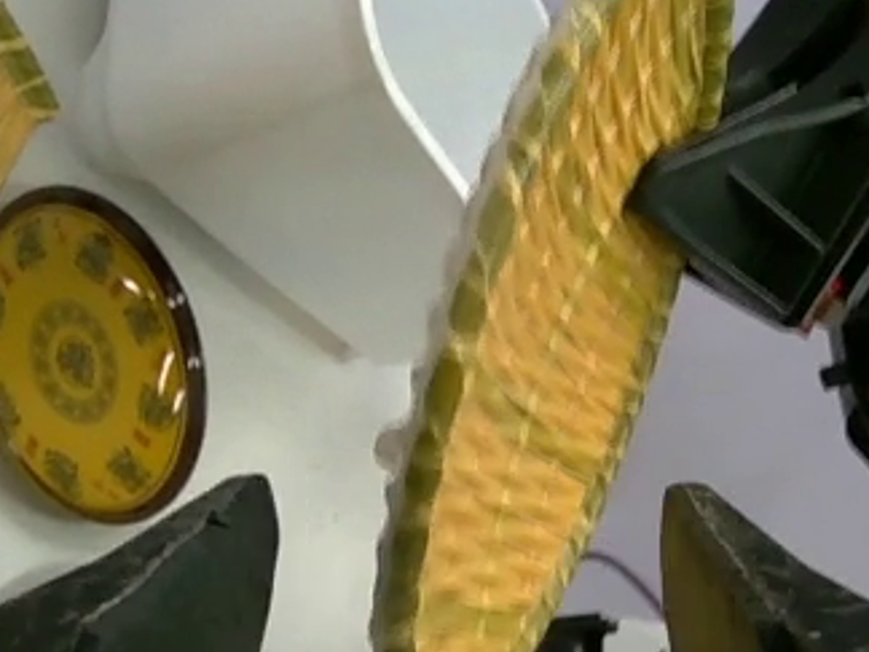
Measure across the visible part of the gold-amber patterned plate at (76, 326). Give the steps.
Physical span ~ 14.7 cm
Edges: (42, 192), (128, 519)
Apparent span = sqrt((128 - 42)**2 + (519 - 192)**2) = 338 px
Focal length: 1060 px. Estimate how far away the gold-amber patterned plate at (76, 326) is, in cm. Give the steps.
Depth = focal length * physical span / apparent span = 1060 * 14.7 / 338 = 46.1 cm
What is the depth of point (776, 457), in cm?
90.7
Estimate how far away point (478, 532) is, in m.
0.204
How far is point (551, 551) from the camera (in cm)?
25.3
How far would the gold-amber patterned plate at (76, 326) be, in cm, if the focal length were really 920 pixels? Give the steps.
Depth = focal length * physical span / apparent span = 920 * 14.7 / 338 = 40.0 cm
